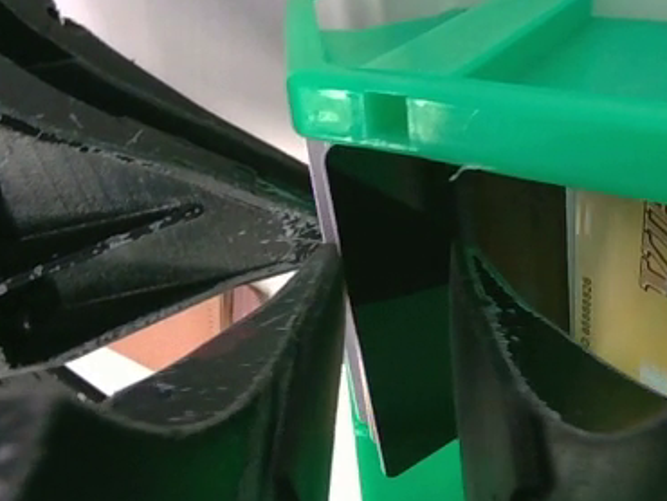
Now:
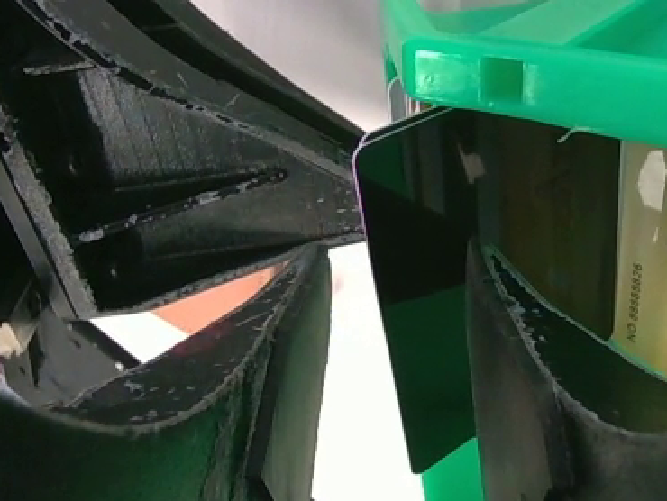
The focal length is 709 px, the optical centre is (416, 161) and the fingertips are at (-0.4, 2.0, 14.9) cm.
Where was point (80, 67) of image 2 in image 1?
out of view
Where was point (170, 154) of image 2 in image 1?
[75, 197]
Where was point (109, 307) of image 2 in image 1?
[23, 363]
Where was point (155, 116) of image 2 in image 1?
[52, 160]
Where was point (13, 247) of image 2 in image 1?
out of view
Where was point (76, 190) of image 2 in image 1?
out of view
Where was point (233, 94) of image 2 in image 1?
[135, 131]
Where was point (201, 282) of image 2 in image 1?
[121, 327]
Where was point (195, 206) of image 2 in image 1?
[106, 250]
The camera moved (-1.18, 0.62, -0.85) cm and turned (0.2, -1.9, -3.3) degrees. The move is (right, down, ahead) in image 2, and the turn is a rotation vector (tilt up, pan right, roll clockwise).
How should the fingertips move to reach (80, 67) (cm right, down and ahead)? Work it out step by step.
In image 1: out of view, so can't triangulate
Depth ~ 13.9 cm
Right of the camera = (x - centre x) * depth / focal length = (80 - 416) * 13.9 / 709 = -6.6 cm
Down from the camera = (y - centre y) * depth / focal length = (67 - 161) * 13.9 / 709 = -1.8 cm
Offset = (right, down, depth) - fingertips = (-6.6, -1.8, 13.9) - (-0.4, 2.0, 14.9) = (-6.2, -3.8, -1.0) cm
Would the fingertips close on that exact spot? no
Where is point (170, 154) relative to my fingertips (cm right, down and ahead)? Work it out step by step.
In image 1: (75, 197)
Lens distortion: small
With the camera's turn undone = (75, 197) rotated by (-0.2, 1.9, 3.3) degrees = (102, 180)
Shift in x = 102 - 170 = -68 px
Pixels from centre = 102 - 416 = -314 px
Depth = (focal length * move right - pixels from centre * move ahead) / shift = (709 * (-1.18) - (-314) * (-0.85)) / (-68) = (-836.62 - 266.9) / (-68) = -1103.52 / (-68) = 16.2 cm
Right of the camera = (x - centre x) * depth / focal length = (170 - 416) * 16.2 / 709 = -5.6 cm
Down from the camera = (y - centre y) * depth / focal length = (154 - 161) * 16.2 / 709 = -0.2 cm
Offset = (right, down, depth) - fingertips = (-5.6, -0.2, 16.2) - (-0.4, 2.0, 14.9) = (-5.2, -2.2, 1.3) cm
Would the fingertips close on that exact spot? no
